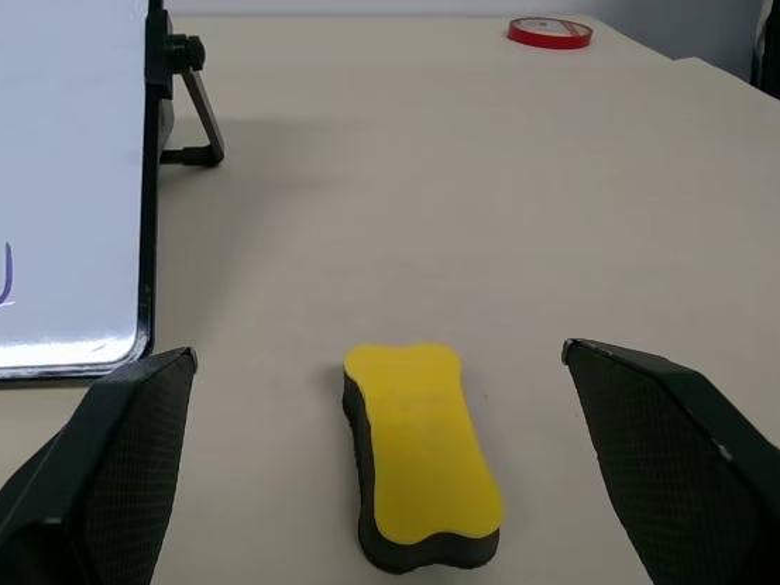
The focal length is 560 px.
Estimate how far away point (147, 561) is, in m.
0.08
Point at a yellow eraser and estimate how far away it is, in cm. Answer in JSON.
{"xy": [430, 498], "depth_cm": 14.9}
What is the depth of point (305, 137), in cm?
36.2
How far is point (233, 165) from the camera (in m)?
0.33
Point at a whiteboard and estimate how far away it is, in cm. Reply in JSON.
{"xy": [13, 89], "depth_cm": 21.7}
